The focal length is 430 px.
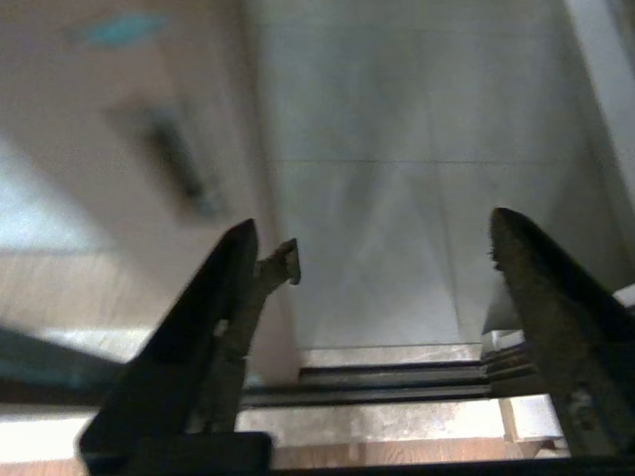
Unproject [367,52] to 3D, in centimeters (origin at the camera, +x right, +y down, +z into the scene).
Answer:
(17.9, -66.6, 152.8)

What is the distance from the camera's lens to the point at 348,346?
47.25 inches

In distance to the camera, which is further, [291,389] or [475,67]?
[475,67]

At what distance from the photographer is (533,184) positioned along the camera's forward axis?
1361 millimetres

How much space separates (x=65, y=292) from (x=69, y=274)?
0.177ft

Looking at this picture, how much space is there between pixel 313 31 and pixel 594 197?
1.126m

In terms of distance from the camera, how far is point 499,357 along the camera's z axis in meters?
1.073

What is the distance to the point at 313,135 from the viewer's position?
1.417 metres

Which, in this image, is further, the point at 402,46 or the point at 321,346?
the point at 402,46

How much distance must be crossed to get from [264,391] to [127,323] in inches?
17.16

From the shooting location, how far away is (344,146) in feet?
4.608

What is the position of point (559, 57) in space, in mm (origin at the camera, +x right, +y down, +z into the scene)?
(888, -666, 1519)

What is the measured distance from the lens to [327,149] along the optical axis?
4.594 feet

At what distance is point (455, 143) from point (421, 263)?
0.440 metres

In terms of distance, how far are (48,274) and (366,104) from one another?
43.72 inches

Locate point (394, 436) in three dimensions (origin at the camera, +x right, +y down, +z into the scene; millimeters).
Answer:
(198, 511, 1092)

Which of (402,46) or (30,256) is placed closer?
(30,256)

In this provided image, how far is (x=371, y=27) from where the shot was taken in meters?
1.564

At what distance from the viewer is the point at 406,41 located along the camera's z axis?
1.545 meters

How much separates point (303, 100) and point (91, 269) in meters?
0.845

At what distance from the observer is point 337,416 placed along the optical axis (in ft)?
3.613
